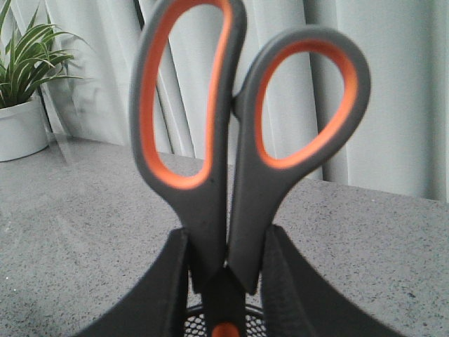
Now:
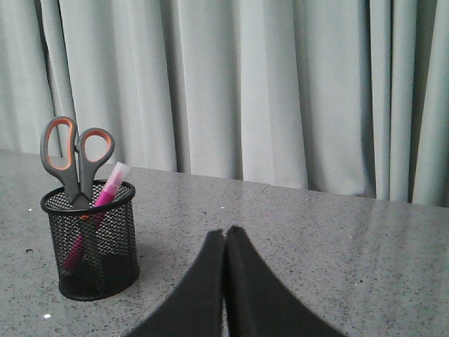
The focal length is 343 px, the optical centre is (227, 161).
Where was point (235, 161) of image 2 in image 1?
[427, 171]
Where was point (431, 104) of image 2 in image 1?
out of view
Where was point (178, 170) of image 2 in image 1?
[324, 179]
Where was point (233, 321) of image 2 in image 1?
on the gripper
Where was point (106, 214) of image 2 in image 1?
out of view
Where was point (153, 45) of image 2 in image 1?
out of view
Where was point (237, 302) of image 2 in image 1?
on the gripper
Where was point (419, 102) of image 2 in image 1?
out of view
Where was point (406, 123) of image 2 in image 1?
out of view
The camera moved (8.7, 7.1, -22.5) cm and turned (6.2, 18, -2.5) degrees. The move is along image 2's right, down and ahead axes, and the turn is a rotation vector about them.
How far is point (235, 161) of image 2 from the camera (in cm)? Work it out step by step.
In image 1: (427, 171)
Lens distortion: small
Without the rotation = (427, 171) rotated by (-6.2, -18, 2.5) degrees = (301, 211)
Parallax in x = 301 - 235 = 66 px
Pixels from centre = 301 - 227 = 74 px
Depth = (focal length * move right - pixels from centre * move ahead) / parallax = (343 * 8.7 - 74 * (-22.5)) / 66 = (2984.1 - (-1665)) / 66 = 4649.1 / 66 = 70.4 cm
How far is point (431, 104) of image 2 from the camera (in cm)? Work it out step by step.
In image 1: out of view, so can't triangulate
Depth ≈ 55.6 cm
